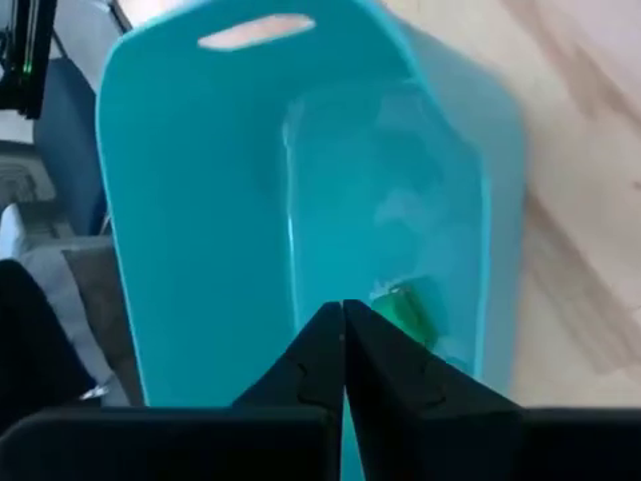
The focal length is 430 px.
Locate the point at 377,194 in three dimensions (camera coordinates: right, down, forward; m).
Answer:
(0.032, -0.026, 0.249)

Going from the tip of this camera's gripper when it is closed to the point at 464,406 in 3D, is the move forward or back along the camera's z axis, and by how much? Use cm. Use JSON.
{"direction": "back", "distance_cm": 5.1}

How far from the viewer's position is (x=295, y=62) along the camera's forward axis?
23.1cm

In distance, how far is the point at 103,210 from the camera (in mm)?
1270

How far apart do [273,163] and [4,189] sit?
152.0 cm

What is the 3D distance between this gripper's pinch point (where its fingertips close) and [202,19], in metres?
0.14

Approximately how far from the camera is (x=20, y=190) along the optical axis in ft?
4.64

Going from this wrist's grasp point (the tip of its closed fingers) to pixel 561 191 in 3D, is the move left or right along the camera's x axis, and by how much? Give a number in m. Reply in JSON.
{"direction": "right", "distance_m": 0.100}

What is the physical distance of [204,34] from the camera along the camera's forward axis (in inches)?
7.50

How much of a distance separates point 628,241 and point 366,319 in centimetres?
14.8

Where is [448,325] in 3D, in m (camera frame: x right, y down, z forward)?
(0.068, 0.046, 0.236)

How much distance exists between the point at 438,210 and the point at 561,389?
0.342 feet

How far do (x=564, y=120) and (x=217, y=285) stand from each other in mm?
202

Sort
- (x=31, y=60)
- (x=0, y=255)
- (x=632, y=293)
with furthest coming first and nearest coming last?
(x=0, y=255) → (x=31, y=60) → (x=632, y=293)

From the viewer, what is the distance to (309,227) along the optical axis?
0.29 meters

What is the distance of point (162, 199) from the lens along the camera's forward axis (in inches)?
9.33

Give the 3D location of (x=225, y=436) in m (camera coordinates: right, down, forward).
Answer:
(-0.008, 0.016, 0.035)

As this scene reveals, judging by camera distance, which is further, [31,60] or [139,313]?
[31,60]

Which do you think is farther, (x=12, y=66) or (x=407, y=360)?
(x=12, y=66)

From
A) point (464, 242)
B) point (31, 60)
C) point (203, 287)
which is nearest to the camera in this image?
point (464, 242)

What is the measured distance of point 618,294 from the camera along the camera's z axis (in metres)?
0.19

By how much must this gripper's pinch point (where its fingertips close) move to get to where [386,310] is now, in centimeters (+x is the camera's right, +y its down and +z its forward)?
(3.2, 2.0, 13.6)

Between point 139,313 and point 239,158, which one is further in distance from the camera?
point 239,158

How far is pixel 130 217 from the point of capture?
22.5 cm

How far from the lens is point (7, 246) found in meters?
1.09

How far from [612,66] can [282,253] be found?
20.1 cm

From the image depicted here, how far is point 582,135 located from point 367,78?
0.11 metres
